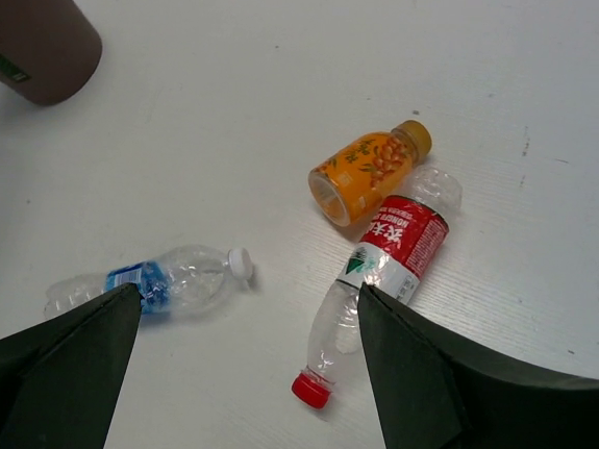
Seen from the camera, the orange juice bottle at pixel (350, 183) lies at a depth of 35.8 cm.
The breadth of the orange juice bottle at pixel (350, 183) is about 5.8 cm.
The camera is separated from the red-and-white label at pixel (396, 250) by 33.5 cm.
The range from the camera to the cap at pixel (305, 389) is 33.9 cm.
